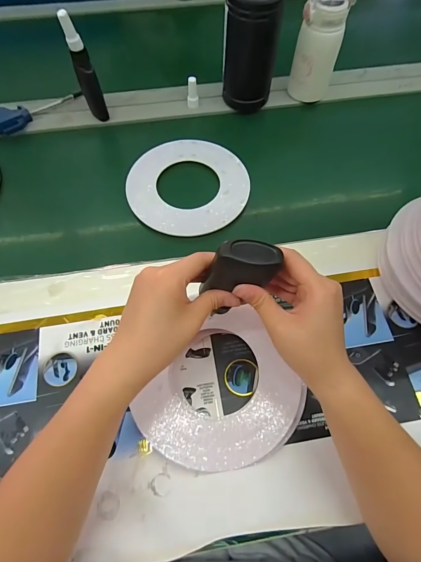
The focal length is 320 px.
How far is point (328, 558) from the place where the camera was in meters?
0.412

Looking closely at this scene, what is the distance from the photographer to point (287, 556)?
0.399m

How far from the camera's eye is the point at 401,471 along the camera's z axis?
0.921 ft

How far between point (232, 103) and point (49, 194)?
1.206 feet

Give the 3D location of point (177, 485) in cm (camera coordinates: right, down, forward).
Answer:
(-3.6, 21.9, 34.5)

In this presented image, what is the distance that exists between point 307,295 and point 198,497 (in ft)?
0.820

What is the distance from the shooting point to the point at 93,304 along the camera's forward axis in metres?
0.440

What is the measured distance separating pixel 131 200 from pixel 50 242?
172 mm

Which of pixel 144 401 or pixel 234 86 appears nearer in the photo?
pixel 144 401

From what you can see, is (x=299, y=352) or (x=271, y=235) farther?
(x=271, y=235)

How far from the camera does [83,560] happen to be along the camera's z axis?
0.316 meters

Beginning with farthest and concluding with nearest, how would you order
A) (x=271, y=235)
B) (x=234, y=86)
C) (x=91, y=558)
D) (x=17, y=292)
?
(x=234, y=86)
(x=271, y=235)
(x=17, y=292)
(x=91, y=558)

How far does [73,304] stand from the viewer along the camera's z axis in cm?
43.6

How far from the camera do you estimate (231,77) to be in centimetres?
57.6

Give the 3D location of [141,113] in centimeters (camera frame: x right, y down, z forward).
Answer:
(-12.8, -31.1, 61.0)

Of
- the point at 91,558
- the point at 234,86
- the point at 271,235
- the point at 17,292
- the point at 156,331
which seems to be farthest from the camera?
the point at 234,86

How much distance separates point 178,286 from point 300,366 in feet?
0.412

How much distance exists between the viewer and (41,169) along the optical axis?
56.3 centimetres

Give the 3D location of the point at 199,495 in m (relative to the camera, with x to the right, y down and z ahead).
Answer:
(-0.012, 0.230, 0.343)

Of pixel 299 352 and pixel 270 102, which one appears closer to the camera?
pixel 299 352

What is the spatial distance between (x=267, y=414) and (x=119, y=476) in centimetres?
17.5

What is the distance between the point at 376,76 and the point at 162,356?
28.51 inches

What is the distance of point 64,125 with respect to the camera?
592mm
